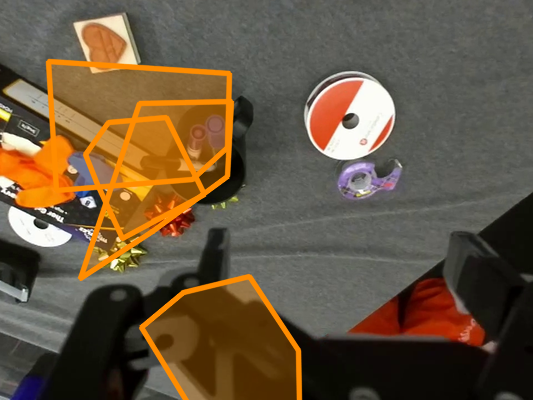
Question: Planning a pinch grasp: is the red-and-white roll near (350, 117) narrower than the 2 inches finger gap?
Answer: nope

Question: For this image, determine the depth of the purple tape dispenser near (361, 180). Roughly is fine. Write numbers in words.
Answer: twenty inches

